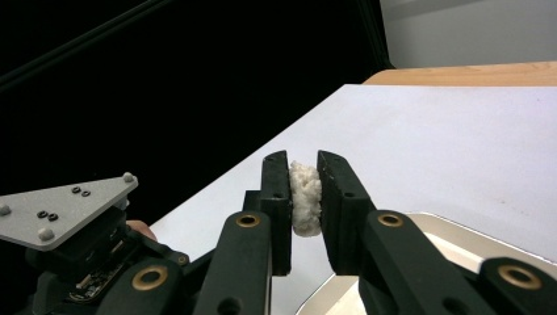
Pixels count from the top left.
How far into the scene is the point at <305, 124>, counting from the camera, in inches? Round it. 21
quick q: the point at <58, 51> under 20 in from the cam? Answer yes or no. no
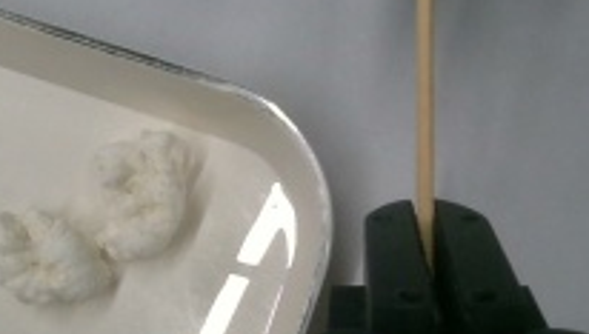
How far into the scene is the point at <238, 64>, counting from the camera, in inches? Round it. 6
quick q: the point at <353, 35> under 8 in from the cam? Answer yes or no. yes
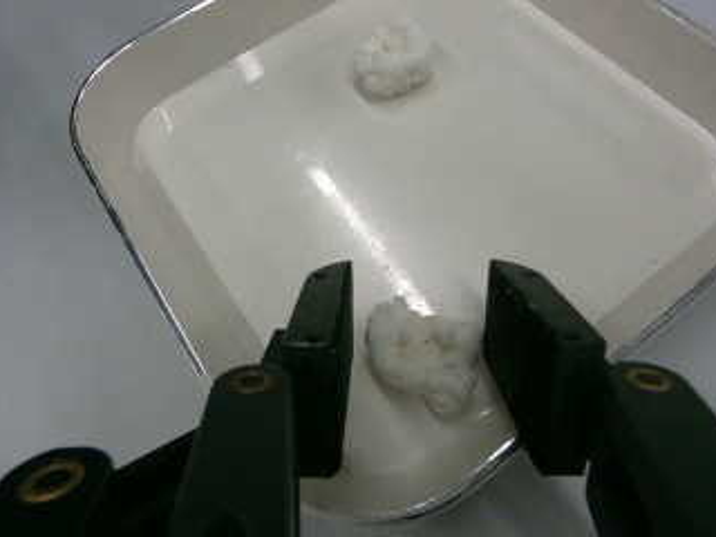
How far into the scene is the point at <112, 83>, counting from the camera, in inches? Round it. 6
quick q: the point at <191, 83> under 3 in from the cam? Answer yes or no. no
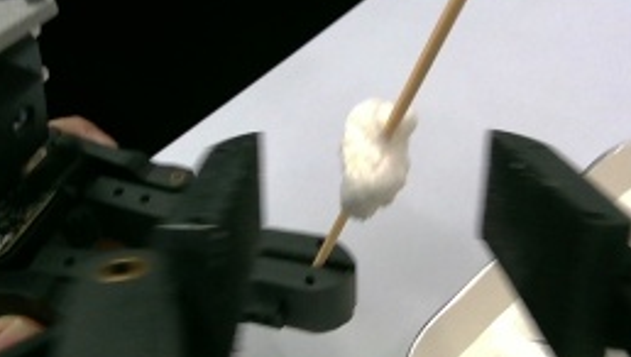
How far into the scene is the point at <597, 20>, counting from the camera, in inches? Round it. 12
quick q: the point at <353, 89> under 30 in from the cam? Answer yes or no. yes
